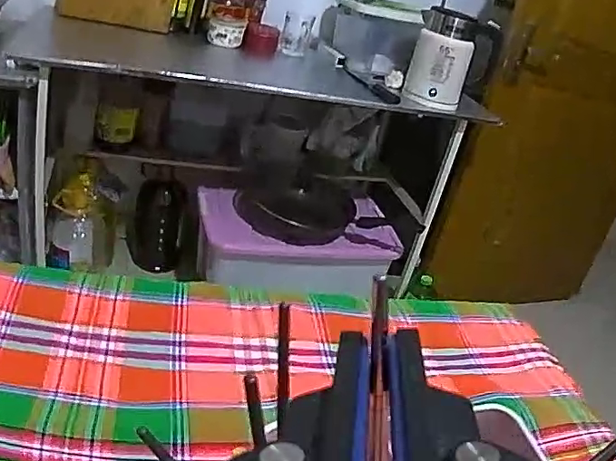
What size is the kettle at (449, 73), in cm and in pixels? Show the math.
True size ≈ 24.1 cm
Edges: (439, 108), (468, 15)
Size in the image = sqrt((468 - 439)^2 + (108 - 15)^2) = 97 px
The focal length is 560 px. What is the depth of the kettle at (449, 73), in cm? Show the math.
Depth = focal length * true size / size in the image = 560 * 24.1 / 97 = 139.1 cm
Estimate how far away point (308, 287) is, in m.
1.430
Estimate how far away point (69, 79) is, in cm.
124.6
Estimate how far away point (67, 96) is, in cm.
126.4
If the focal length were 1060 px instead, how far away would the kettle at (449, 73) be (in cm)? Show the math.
Depth = focal length * true size / size in the image = 1060 * 24.1 / 97 = 263.4 cm
